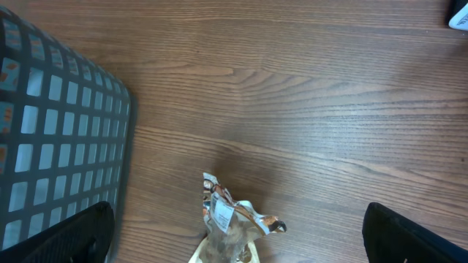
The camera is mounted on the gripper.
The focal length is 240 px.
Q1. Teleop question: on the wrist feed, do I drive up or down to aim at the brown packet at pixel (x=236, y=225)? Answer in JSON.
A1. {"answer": "down"}

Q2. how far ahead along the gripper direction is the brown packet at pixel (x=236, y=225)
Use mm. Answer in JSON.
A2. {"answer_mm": 150}

